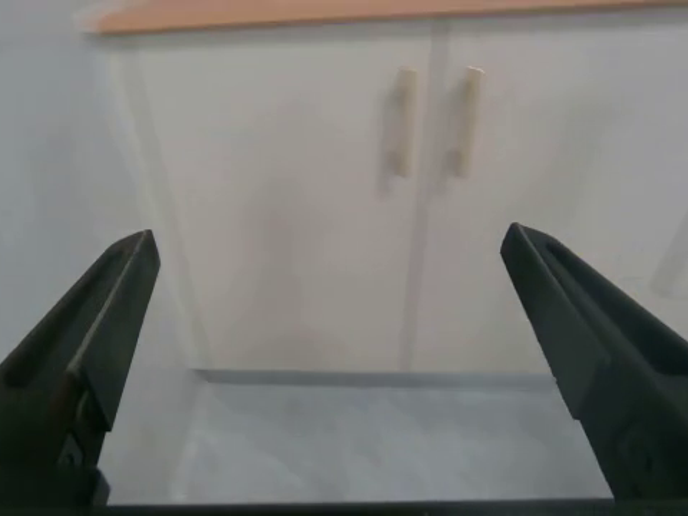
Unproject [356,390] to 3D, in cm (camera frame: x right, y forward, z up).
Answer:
(2.3, 103.6, -29.8)

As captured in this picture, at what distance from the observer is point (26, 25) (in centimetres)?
44.5

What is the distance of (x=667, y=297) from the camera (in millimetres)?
819

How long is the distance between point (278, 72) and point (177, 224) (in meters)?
0.297

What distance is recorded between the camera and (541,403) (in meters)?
1.017

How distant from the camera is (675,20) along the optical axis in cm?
56.3

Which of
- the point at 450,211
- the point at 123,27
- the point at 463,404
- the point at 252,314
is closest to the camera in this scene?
the point at 123,27

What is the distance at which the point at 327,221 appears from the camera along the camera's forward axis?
72.7 centimetres

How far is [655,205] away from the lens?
0.709 m

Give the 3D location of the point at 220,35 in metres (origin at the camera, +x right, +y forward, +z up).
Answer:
(-0.156, 0.566, 0.279)

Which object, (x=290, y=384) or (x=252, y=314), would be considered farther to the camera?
(x=290, y=384)

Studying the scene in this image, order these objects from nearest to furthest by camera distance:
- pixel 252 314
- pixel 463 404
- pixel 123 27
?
pixel 123 27
pixel 252 314
pixel 463 404

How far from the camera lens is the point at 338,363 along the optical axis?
924 millimetres

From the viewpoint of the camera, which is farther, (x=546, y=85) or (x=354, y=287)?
(x=354, y=287)

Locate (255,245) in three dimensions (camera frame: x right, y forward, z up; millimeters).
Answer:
(-148, 754, 19)

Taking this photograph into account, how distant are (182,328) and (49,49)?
535 mm

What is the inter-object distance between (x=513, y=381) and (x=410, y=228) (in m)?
0.514

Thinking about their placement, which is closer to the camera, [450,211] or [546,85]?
[546,85]

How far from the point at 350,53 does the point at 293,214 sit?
249 millimetres

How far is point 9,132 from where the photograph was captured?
42.2 cm

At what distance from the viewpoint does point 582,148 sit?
657 millimetres

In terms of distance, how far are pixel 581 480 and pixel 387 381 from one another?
402 mm

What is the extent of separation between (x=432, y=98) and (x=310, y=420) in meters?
0.685
